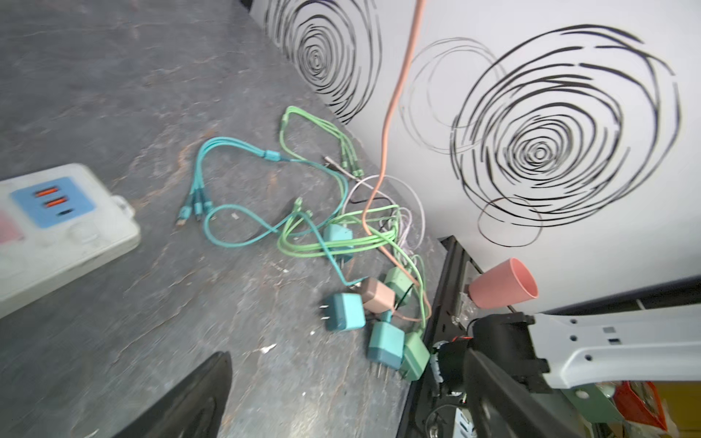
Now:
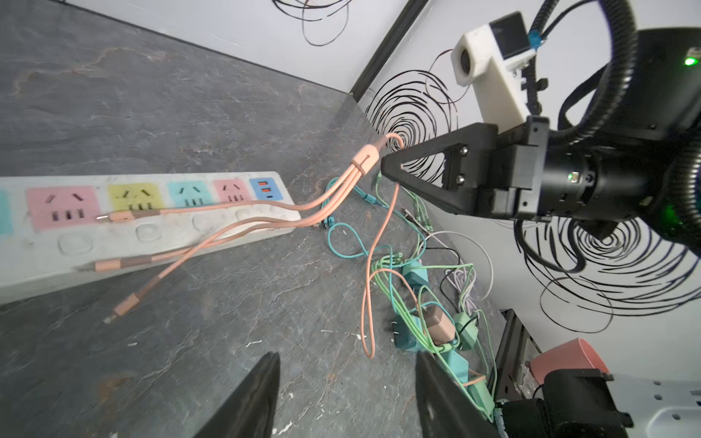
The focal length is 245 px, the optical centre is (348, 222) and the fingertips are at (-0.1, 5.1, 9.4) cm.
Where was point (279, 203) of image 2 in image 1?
[87, 219]
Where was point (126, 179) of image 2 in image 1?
out of view
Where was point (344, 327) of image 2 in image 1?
[242, 348]
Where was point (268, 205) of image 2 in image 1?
[63, 229]
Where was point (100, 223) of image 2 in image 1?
out of view
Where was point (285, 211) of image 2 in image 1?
[102, 228]
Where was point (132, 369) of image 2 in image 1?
out of view
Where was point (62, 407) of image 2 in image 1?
out of view
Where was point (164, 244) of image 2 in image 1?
out of view
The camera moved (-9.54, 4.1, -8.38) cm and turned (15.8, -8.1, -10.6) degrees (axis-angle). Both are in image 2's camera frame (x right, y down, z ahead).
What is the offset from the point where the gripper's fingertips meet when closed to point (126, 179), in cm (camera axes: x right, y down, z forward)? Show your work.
Match in image 1: out of view, so can't triangulate
Depth by eye ≈ 21.6 cm
Right of the camera ≈ -19.6 cm
Down from the camera ≈ -3.5 cm
Offset = (right, down, depth) - fingertips = (-19.6, -3.5, 21.6) - (-0.1, 5.1, 9.4) = (-19.5, -8.6, 12.2) cm
Is that point where the fingertips would close? no
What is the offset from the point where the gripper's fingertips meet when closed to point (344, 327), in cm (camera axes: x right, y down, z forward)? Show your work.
Match in image 1: (242, 348)
Lens distortion: small
With the camera's turn undone = (242, 348) rotated by (-15.8, 8.1, 10.6) degrees = (235, 414)
Shift in x = 235 - 344 = -109 px
Pixels from centre = 235 - 348 = -113 px
Depth = (focal length · move right - pixels from centre · move ahead) / shift = (245 · (-9.54) - (-113) · (-8.38)) / (-109) = (-2337.3 - 946.94) / (-109) = -3284.24 / (-109) = 30.1 cm
Right of the camera ≈ -0.4 cm
Down from the camera ≈ 12.2 cm
Offset = (right, down, depth) - fingertips = (-0.4, 12.2, 30.1) - (-0.1, 5.1, 9.4) = (-0.3, 7.1, 20.7) cm
Is that point where the fingertips would close? no
